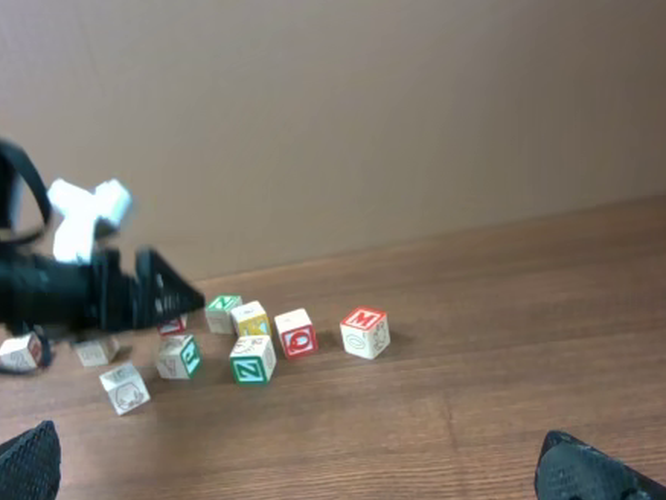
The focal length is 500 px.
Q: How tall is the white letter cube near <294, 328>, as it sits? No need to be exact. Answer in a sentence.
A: It stands 3 centimeters high.
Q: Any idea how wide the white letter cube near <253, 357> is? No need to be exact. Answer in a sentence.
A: I'd say 4 centimeters.
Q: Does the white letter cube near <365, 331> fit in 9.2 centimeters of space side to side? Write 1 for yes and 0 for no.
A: 1
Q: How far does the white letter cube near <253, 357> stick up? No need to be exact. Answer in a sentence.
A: It's 3 centimeters tall.
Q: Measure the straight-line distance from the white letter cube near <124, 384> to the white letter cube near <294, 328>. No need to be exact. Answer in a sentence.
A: The distance is about 16 centimeters.
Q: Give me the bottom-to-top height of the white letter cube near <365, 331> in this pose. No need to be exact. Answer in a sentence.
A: It stands 3 centimeters high.
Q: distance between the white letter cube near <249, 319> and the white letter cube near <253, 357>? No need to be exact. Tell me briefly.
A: 6 centimeters or so.
